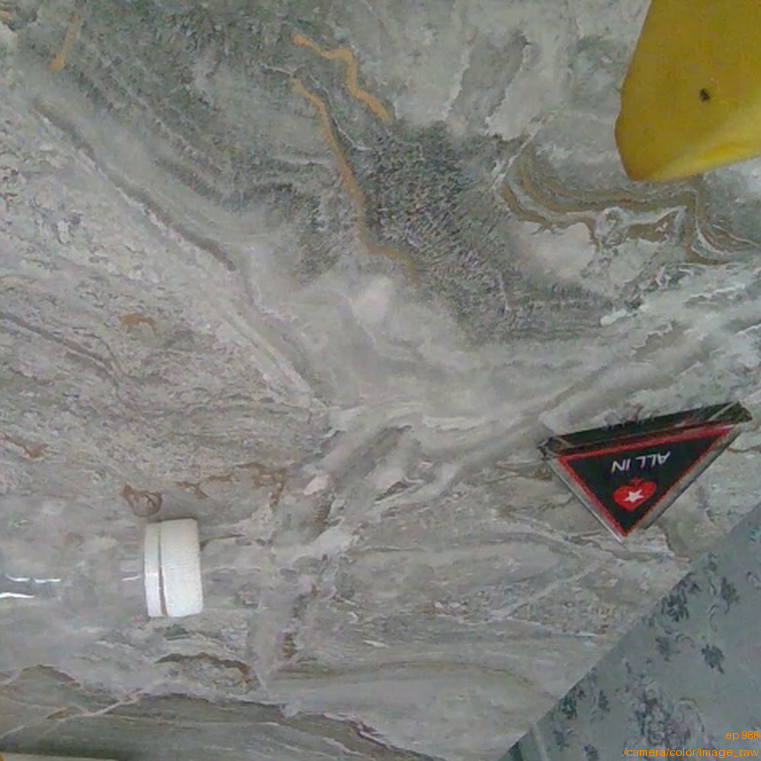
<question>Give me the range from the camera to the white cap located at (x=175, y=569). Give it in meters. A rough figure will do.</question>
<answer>0.20m.</answer>
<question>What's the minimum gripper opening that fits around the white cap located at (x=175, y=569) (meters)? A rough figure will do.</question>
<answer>About 0.02m across.</answer>
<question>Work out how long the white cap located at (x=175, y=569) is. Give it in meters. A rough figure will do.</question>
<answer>0.03m.</answer>
